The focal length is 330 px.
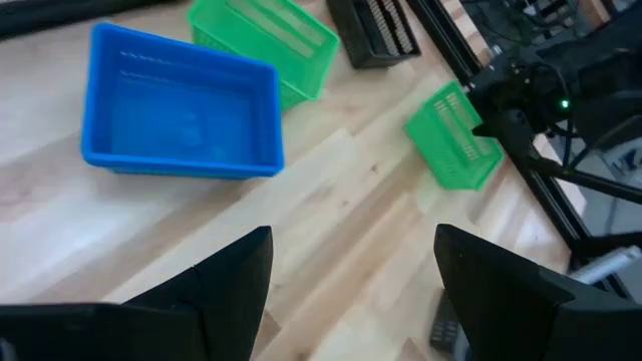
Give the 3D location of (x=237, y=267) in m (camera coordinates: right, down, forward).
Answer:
(-0.020, 0.019, 0.075)

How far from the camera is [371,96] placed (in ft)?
1.655

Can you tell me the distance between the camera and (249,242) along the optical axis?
0.301 feet

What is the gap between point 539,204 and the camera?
0.686 meters

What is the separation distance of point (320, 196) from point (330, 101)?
0.142m

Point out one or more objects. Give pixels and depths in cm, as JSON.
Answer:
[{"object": "blue basket", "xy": [181, 104], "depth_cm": 32.7}]

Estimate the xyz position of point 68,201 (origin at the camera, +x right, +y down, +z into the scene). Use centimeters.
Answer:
(-21.5, 1.4, 27.1)

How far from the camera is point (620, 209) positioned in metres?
2.287

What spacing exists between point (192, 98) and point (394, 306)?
34.3cm

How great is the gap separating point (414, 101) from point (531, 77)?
0.177 m

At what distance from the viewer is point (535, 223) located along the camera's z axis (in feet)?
2.158

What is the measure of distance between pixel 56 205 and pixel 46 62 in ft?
0.435

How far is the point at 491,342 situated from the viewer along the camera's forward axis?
0.250ft

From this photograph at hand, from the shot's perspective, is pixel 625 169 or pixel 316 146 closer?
pixel 316 146

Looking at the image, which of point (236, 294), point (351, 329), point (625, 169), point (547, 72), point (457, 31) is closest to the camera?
point (236, 294)

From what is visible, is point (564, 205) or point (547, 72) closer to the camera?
point (547, 72)

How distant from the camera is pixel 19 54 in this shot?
281 mm

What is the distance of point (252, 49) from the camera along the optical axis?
1.336ft
